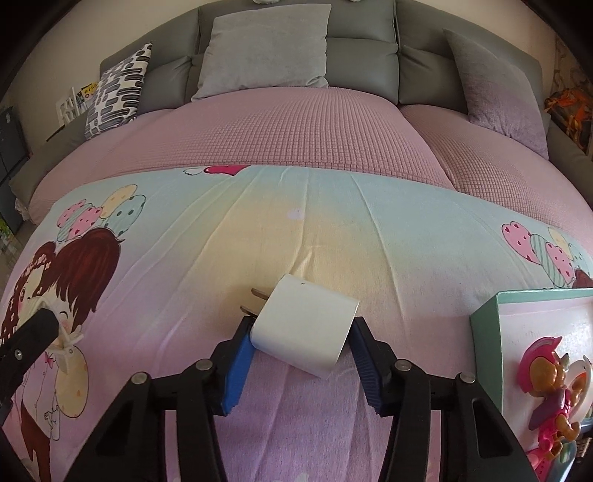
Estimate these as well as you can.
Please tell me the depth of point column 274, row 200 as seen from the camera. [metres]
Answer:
0.184 m.
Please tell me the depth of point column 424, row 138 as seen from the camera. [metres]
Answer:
0.384 m.
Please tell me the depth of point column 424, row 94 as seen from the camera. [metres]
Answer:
0.505 m.
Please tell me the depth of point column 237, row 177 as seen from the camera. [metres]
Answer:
0.211 m.
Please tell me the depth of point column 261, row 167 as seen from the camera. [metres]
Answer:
0.226 m.
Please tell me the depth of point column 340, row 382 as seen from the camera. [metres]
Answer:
0.104 m.
